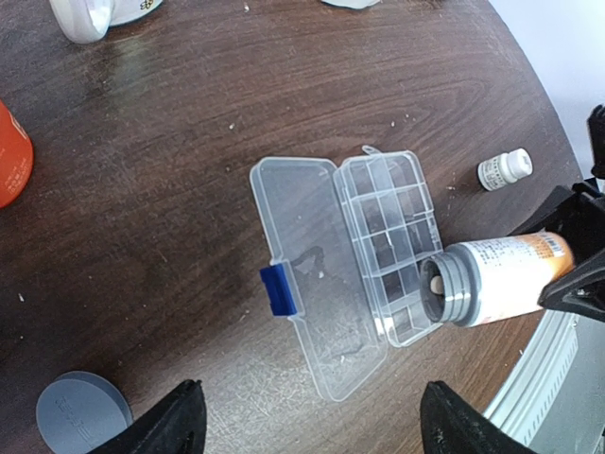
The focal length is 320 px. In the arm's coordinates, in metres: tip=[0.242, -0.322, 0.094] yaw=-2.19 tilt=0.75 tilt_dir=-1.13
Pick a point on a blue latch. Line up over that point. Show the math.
Blue latch: at (271, 274)
Going straight down, the gripper lands at: (252, 359)
Offset right in the picture ≈ 0.001 m
Offset up in the picture ≈ 0.046 m
Picture right, in the arm's axes = (cos(yaw), sin(yaw)) = (cos(-2.19), sin(-2.19)) = (-0.580, -0.814)
Picture up, in the arm's axes = (-sin(yaw), cos(yaw)) = (0.814, -0.580)
Move = offset right × picture right + offset up × picture up = 0.001 × (-0.580, -0.814) + 0.046 × (0.814, -0.580) = (0.037, -0.027) m
Target = tip + move = (0.242, -0.322) + (0.037, -0.027) = (0.279, -0.349) m
Distance to move = √(0.037² + (-0.027)²) = 0.046 m
Lined up before moving (within 0.02 m)? 0.046 ≥ 0.02, so no
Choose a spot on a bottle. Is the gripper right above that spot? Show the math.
Bottle: at (486, 281)
Going straight down, the gripper lands at: (252, 359)
Offset right in the picture ≈ 0.110 m
Offset up in the picture ≈ 0.042 m
Picture right, in the arm's axes = (cos(yaw), sin(yaw)) = (cos(-2.19), sin(-2.19)) = (-0.580, -0.814)
Picture up, in the arm's axes = (-sin(yaw), cos(yaw)) = (0.814, -0.580)
Move = offset right × picture right + offset up × picture up = 0.110 × (-0.580, -0.814) + 0.042 × (0.814, -0.580) = (-0.030, -0.114) m
Target = tip + move = (0.242, -0.322) + (-0.030, -0.114) = (0.212, -0.436) m
Distance to move = √((-0.030)² + (-0.114)²) = 0.118 m
Lined up (within 0.02 m)? 0.118 ≥ 0.02, so no
